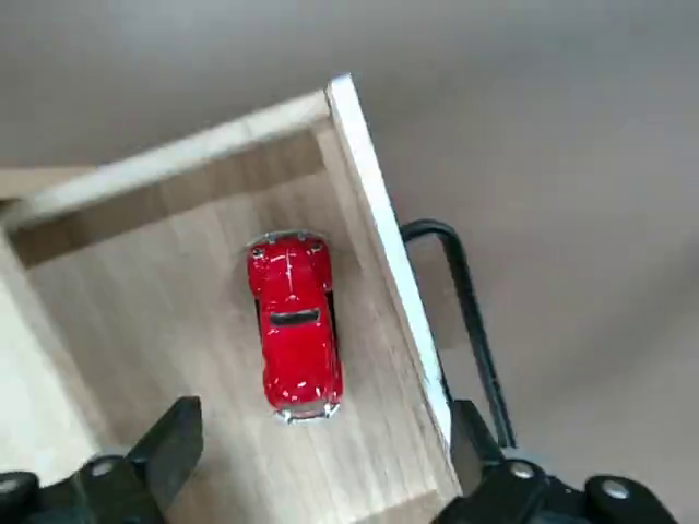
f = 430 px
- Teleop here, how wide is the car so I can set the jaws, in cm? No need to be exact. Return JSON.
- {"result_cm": 4}
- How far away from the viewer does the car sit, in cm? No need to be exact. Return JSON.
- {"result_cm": 22}
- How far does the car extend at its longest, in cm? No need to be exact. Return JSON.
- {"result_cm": 10}
